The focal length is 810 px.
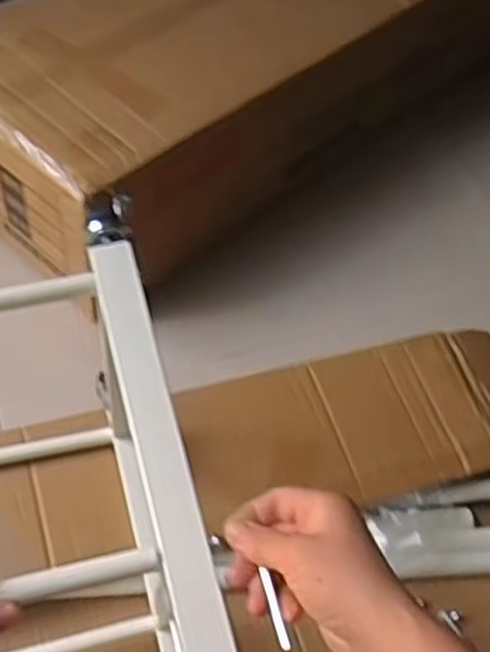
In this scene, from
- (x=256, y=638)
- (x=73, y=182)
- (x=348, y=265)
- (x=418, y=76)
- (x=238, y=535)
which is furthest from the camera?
(x=418, y=76)

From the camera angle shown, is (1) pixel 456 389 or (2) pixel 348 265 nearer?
(1) pixel 456 389

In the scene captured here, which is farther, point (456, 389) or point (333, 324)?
point (333, 324)

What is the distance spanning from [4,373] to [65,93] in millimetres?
353

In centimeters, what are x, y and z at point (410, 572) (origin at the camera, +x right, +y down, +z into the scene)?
(17.4, 26.0, 85.5)

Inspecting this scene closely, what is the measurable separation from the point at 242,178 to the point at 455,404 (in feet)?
1.474

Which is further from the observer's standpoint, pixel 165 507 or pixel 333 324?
pixel 333 324

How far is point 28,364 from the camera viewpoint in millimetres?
1014

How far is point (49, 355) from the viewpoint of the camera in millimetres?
1019

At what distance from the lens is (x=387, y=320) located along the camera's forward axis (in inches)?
52.69

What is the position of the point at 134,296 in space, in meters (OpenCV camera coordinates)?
(-0.077, -0.021, 0.563)

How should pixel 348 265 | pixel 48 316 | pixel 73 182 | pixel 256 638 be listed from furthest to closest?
pixel 348 265
pixel 48 316
pixel 73 182
pixel 256 638

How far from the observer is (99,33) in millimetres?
1069

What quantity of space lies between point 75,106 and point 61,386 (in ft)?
1.118

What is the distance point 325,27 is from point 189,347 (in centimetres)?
49.1

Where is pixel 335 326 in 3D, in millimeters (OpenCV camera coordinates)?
(146, 0, 1317)

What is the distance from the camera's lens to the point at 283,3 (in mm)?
1155

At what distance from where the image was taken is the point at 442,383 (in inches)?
37.88

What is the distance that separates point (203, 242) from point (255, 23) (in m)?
0.310

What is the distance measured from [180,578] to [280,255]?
835 mm

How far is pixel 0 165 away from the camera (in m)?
0.981

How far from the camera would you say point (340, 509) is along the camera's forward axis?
479mm

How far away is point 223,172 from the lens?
1144mm
